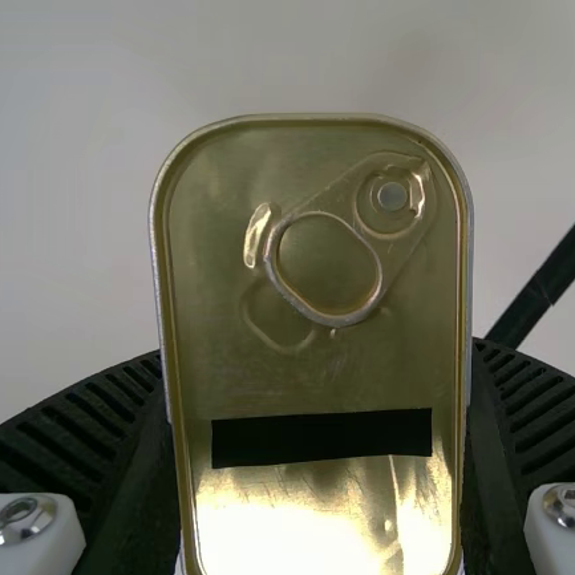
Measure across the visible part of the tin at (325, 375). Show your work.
Real size: about 5.5 cm
Edges: (164, 375), (469, 375)
Size in pixels = 469 - 164 = 305 px
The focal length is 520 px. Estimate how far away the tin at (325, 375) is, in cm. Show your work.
Distance from the camera = focal length * real size / size in pixels = 520 * 5.5 / 305 = 9.4 cm
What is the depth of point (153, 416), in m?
0.09
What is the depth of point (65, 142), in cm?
22.5
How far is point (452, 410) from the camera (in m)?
0.10
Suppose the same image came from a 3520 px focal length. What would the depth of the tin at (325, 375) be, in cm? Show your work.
Distance from the camera = focal length * real size / size in pixels = 3520 * 5.5 / 305 = 63.5 cm
